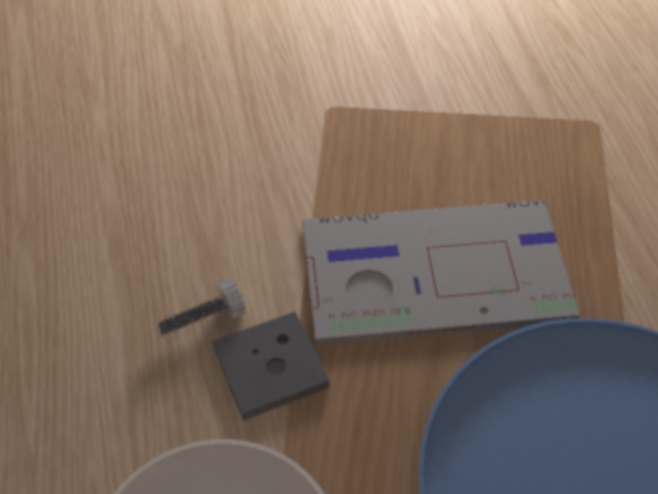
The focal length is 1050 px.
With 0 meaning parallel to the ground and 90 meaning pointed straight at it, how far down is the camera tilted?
52°.

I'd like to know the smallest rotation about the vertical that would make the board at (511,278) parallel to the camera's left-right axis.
6°.

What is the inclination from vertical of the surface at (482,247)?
90°.

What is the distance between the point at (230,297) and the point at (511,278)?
21 cm.

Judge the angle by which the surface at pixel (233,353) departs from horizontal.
0°.

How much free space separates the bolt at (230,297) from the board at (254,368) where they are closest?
1 cm.

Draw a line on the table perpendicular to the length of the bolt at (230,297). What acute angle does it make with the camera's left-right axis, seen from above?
63°.

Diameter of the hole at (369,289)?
4 cm.

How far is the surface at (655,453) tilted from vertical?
90°.

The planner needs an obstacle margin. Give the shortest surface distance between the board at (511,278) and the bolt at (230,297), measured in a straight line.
5 cm.

